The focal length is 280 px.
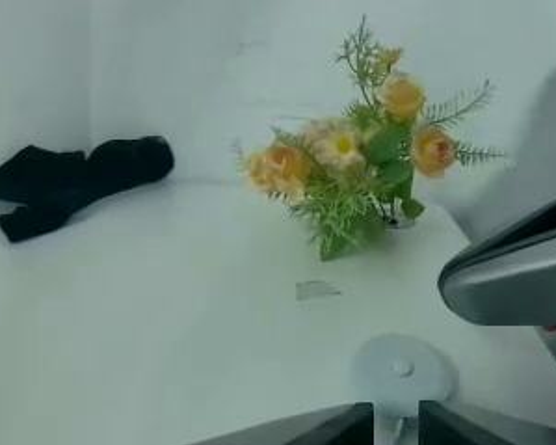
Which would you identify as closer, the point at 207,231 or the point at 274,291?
the point at 274,291

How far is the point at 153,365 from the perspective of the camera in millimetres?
151

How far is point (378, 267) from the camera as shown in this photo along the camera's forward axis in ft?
0.73

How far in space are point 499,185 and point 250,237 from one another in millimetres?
380

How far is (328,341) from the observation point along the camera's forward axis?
5.99 inches

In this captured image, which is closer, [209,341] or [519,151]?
[209,341]

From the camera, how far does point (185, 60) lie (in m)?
0.44

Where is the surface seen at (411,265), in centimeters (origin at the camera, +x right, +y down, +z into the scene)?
(11.2, 3.6, 22.0)

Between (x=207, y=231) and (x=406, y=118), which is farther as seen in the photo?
(x=207, y=231)

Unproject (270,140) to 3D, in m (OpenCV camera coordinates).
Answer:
(-0.014, -0.122, 0.442)

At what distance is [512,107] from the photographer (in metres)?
0.31

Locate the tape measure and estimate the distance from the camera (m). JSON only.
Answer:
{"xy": [402, 367], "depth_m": 0.112}

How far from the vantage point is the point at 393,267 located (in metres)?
0.22

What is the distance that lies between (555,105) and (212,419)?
1.799ft

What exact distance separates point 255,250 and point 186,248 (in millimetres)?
65

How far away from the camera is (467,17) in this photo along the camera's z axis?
0.30 metres

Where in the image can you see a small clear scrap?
[318,287]

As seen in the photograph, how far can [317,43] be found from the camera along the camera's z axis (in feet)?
1.23

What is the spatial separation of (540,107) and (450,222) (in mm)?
249
